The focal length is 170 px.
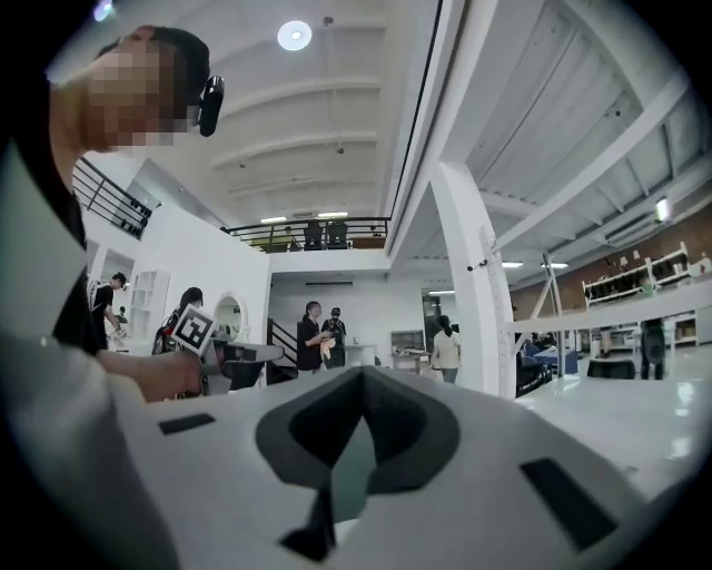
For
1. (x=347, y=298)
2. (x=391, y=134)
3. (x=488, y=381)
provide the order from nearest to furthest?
(x=488, y=381) → (x=391, y=134) → (x=347, y=298)

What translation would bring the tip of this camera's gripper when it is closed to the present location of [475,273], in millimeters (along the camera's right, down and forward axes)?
(618, -95, 710)

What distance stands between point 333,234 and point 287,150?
3128mm

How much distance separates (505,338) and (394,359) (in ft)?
12.77

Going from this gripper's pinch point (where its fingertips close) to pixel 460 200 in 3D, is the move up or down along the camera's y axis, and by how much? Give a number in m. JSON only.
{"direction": "up", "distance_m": 0.575}

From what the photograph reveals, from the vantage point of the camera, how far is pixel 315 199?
6.12 metres

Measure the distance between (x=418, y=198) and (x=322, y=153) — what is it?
4474 mm

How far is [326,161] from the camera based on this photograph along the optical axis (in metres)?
4.59

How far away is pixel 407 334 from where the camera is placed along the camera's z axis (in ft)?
14.31

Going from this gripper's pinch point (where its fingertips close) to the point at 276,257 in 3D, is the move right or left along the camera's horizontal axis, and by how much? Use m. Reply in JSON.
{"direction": "left", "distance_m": 1.969}

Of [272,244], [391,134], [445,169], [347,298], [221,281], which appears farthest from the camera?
[347,298]

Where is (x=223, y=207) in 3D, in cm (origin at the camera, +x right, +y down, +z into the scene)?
(-504.1, -262.9, 464.8)

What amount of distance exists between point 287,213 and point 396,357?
682.9 centimetres

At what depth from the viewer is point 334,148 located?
4.16m

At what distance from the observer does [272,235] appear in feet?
12.30

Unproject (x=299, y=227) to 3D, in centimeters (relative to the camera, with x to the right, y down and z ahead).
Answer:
(-166.4, -138.7, 407.5)

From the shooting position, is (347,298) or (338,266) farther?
(347,298)

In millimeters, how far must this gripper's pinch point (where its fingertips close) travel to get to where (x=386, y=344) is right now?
4485

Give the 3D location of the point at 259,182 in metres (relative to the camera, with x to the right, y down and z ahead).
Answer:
(-3.708, -3.528, 4.875)

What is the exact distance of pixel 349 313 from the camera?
430.9 centimetres

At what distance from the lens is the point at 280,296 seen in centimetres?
422.0

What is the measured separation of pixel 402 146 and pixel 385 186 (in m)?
1.26

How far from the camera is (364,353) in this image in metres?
3.90

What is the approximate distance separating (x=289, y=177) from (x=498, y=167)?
5944 mm

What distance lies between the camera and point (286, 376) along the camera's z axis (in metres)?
2.81

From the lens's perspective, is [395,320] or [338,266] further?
[395,320]

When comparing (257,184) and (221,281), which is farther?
(257,184)
